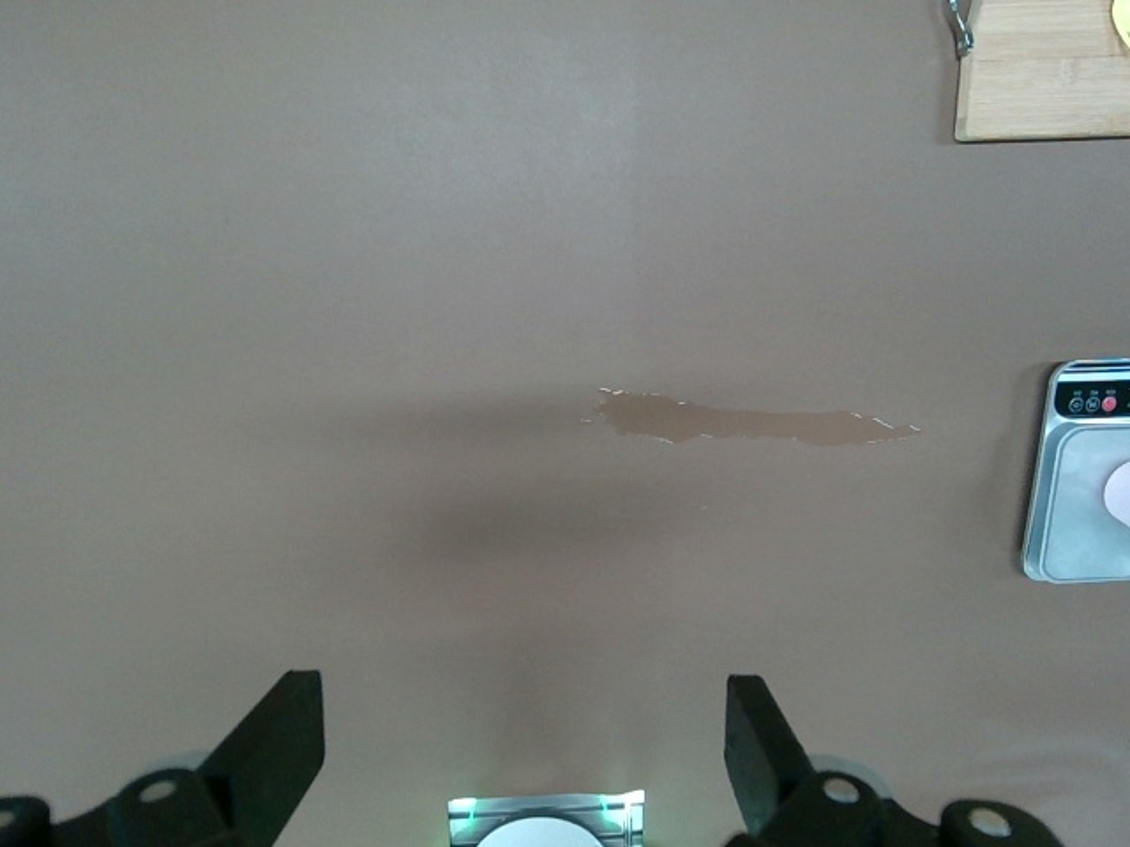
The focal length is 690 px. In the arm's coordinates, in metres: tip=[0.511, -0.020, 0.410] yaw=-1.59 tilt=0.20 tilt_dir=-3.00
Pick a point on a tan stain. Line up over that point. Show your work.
Tan stain: at (657, 415)
Spot straight below the gripper: (540, 362)
Gap right in the image ≈ 0.098 m
Gap up in the image ≈ -0.048 m
Image right, in the arm's axes = (cos(yaw), sin(yaw)) = (cos(-1.59), sin(-1.59)) = (-0.019, -1.000)
Image up, in the arm's axes = (-sin(yaw), cos(yaw)) = (1.000, -0.019)
Move = gap right × image right + gap up × image up = 0.098 × (-0.019, -1.000) + (-0.048) × (1.000, -0.019) = (-0.050, -0.097) m
Target = tip + move = (0.511, -0.020) + (-0.050, -0.097) = (0.461, -0.117) m
Distance to move = √((-0.050)² + (-0.097)²) = 0.109 m
Lined up to begin with (within 0.02 m)? 0.109 ≥ 0.02, so no
